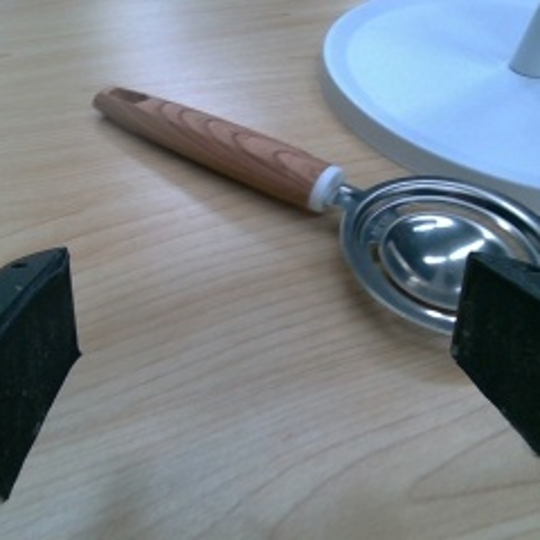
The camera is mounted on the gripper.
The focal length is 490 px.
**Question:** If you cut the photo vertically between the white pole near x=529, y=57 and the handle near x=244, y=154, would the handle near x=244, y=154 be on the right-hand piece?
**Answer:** no

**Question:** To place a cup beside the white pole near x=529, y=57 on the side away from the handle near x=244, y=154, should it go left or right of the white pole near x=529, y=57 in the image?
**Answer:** right

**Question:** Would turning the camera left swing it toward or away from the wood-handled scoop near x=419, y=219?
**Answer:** away from

